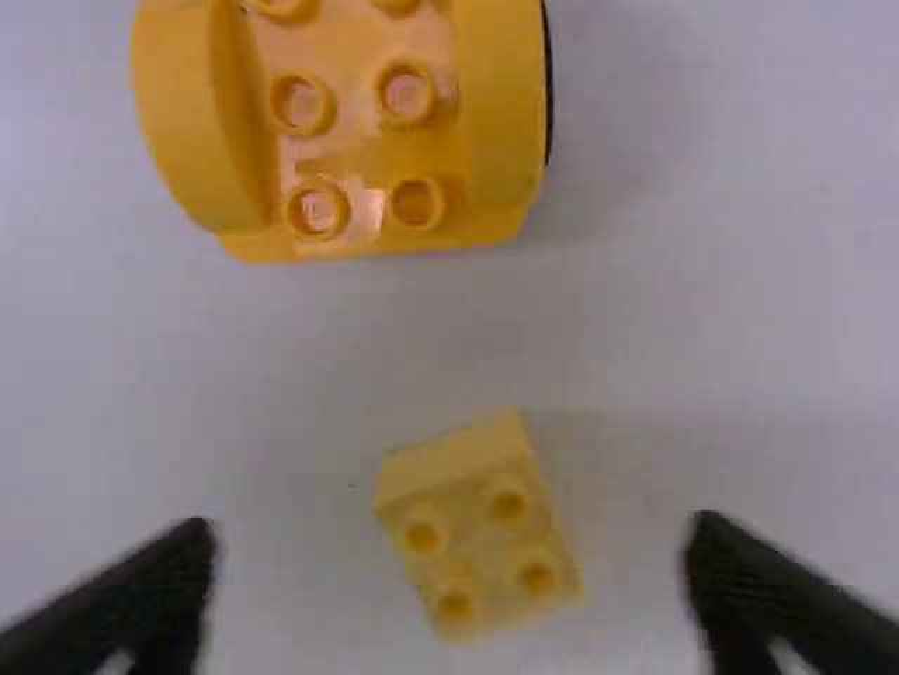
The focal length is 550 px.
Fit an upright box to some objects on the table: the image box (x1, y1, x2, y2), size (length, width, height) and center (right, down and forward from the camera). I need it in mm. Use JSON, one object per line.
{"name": "yellow toy brick", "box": [374, 413, 582, 640], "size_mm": [32, 29, 25], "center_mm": [6, 36, 110]}

